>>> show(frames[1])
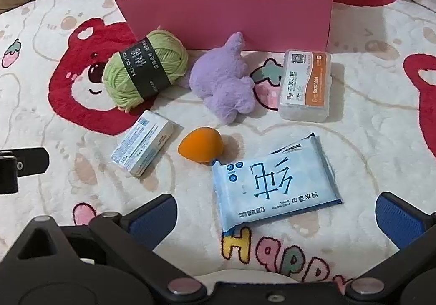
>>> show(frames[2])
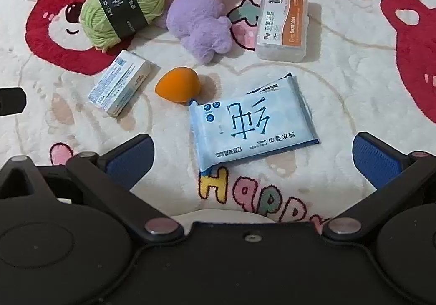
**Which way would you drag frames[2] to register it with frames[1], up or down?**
down

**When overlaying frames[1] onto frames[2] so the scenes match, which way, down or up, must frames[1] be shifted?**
up

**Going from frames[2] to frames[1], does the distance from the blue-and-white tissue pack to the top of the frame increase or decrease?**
increase

